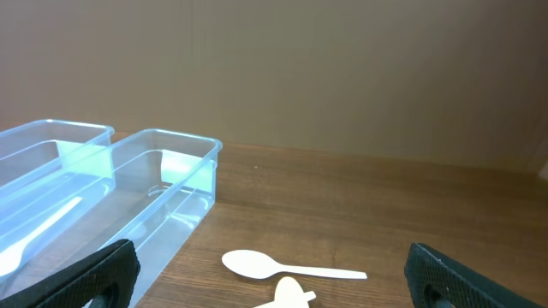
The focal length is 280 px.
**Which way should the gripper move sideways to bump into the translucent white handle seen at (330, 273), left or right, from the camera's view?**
right

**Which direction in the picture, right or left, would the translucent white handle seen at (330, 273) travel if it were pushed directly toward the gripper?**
left

